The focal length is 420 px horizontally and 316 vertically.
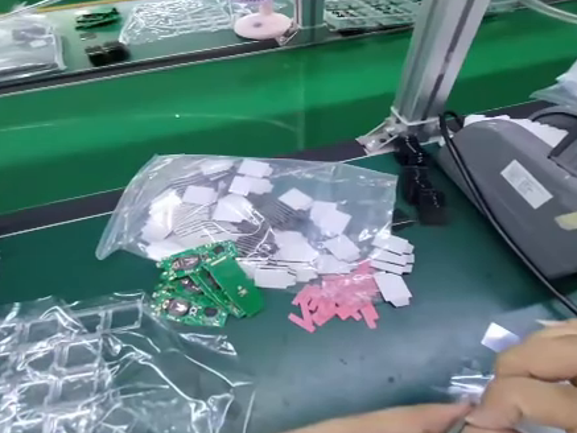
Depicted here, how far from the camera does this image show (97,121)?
0.777 m

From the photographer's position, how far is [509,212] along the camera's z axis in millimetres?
410

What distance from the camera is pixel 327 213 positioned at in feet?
1.508

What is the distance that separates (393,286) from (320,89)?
585mm

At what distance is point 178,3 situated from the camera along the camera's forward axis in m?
0.813

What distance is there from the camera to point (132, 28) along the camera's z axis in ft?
2.437

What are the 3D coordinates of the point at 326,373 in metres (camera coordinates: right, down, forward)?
(0.030, 0.162, 0.382)

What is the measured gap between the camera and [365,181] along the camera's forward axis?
473 millimetres

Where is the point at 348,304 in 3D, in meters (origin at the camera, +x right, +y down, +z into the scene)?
(0.053, 0.100, 0.407)

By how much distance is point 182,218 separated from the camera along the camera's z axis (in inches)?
17.29

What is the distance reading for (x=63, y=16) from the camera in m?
0.769

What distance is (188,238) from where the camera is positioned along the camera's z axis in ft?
1.446

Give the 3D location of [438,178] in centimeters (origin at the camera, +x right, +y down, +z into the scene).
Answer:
(17.5, -6.0, 49.2)
